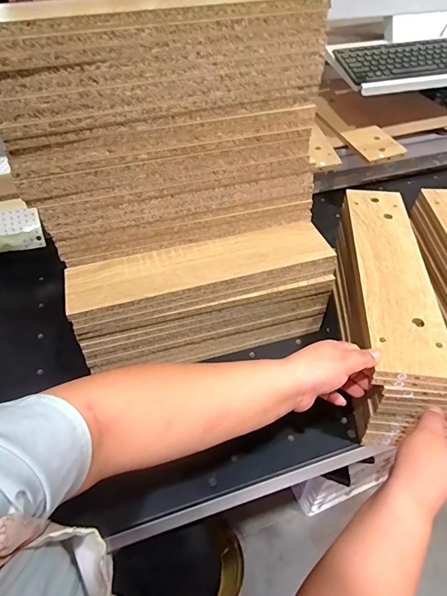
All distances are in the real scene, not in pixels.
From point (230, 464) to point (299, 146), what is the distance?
0.432 meters

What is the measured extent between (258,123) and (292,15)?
11.3 cm

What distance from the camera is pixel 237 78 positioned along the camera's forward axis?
0.434 metres

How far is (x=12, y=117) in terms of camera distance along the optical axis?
386 millimetres

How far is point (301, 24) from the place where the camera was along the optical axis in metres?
0.420

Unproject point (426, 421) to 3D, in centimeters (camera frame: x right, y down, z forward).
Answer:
(20.5, 12.5, 38.3)

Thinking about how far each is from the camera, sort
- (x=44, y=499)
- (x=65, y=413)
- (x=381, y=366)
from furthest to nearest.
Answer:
1. (x=381, y=366)
2. (x=65, y=413)
3. (x=44, y=499)

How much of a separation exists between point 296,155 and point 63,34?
0.301 meters

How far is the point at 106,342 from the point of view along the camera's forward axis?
518 millimetres

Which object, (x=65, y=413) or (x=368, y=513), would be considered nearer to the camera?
(x=65, y=413)

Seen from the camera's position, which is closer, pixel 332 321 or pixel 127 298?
pixel 127 298

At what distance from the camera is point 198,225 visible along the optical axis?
1.796ft

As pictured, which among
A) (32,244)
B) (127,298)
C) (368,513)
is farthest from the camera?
(32,244)

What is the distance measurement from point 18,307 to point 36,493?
0.507 metres

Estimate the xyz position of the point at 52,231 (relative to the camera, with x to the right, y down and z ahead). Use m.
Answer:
(-0.218, -0.085, 0.484)

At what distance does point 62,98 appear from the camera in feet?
1.275

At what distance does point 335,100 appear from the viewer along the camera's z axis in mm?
998

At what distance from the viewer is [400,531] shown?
33.3 centimetres

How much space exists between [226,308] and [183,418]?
22.9 centimetres

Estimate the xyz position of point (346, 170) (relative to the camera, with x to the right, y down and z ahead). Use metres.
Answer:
(0.293, -0.302, 0.900)

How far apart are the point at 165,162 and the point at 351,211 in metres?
0.318

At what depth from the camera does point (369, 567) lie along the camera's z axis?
323 mm

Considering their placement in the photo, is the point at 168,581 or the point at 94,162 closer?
the point at 94,162
